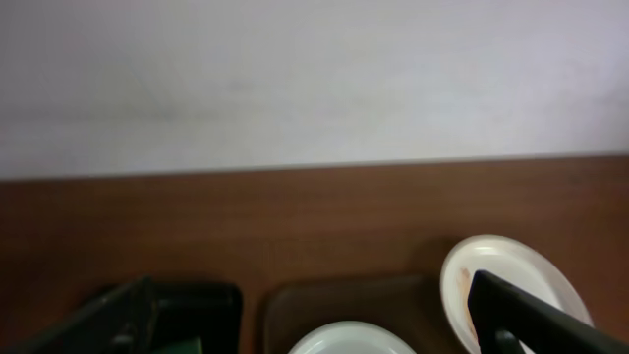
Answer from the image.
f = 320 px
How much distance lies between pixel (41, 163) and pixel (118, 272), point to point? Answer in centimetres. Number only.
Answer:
25.4
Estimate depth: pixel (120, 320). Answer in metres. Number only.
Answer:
0.079
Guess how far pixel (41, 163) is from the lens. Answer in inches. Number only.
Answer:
20.7
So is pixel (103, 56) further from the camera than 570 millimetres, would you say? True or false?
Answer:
false
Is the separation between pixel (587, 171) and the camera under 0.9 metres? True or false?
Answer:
true
